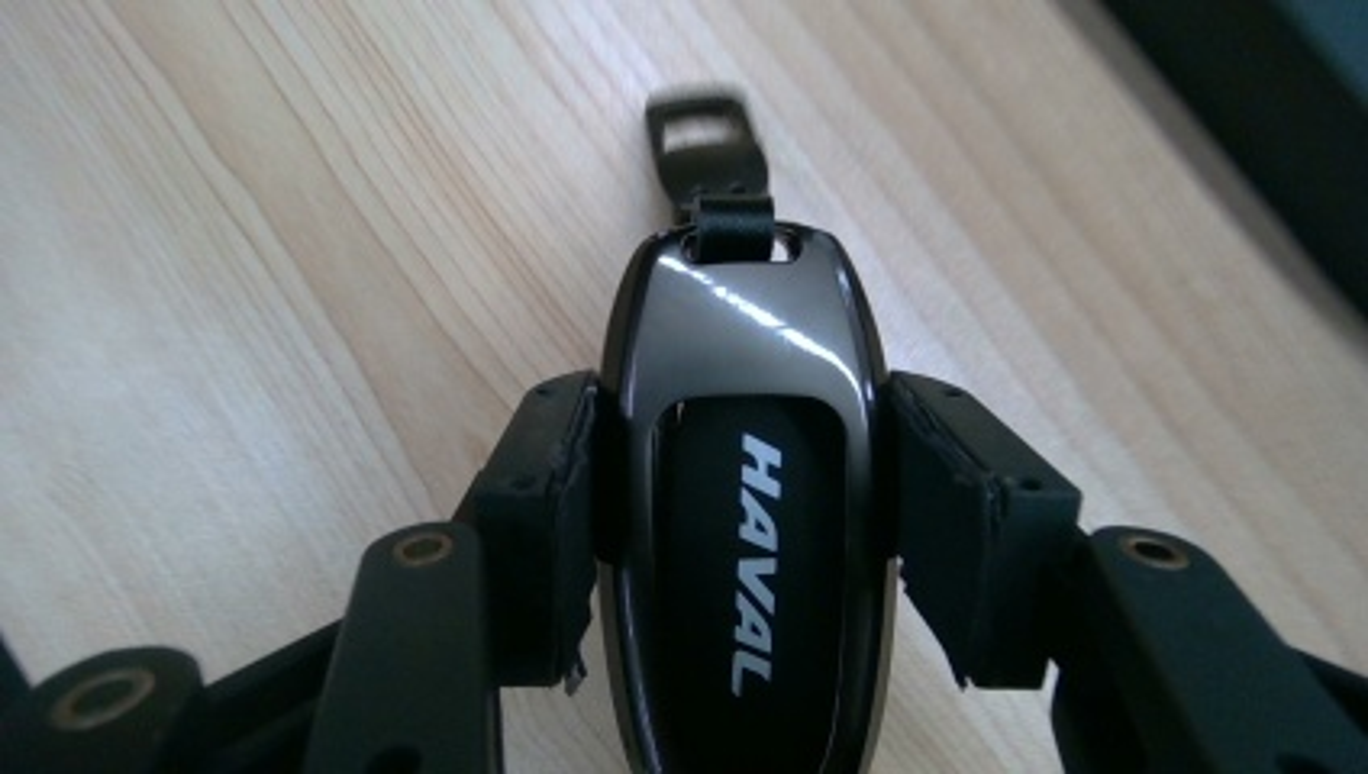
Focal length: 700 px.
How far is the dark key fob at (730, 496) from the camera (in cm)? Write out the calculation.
Physical span ≈ 3.5 cm
Opposite edges: (604, 496), (875, 496)
Apparent span = 875 - 604 = 271 px
Distance = focal length * physical span / apparent span = 700 * 3.5 / 271 = 9.0 cm
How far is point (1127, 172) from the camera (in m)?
0.151
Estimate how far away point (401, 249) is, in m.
0.149
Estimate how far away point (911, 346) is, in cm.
14.7
